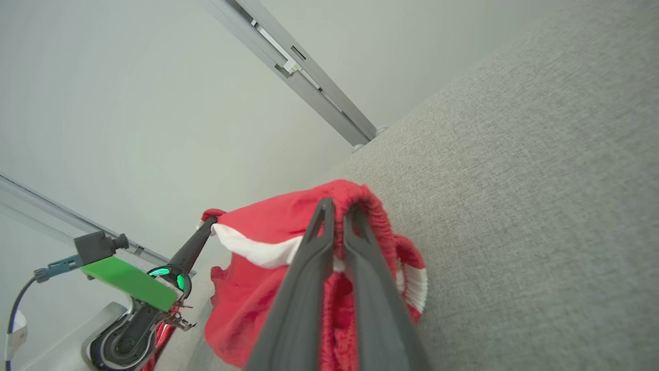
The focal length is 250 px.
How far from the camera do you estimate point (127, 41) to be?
1.738 feet

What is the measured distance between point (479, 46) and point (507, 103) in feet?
1.287

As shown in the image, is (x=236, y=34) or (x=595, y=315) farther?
(x=236, y=34)

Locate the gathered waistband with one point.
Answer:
[371,205]

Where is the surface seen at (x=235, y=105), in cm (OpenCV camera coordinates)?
(-22.3, -18.5, 60.4)

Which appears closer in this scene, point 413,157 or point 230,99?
point 413,157

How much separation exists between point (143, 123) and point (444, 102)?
73.2 centimetres

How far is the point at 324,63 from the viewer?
52.6 centimetres

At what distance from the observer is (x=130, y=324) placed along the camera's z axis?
23.4cm

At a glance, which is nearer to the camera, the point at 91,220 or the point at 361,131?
the point at 361,131

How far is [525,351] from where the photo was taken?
91 millimetres

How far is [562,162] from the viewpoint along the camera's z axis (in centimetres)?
12.2

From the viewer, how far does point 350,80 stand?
0.543 metres

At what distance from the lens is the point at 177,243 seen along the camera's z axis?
3.202 ft

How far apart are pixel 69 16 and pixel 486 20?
2.748 ft

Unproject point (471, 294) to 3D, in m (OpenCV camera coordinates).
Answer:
(0.066, 0.051, 0.116)

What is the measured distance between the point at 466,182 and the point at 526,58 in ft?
0.405

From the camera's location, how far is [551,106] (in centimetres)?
14.7
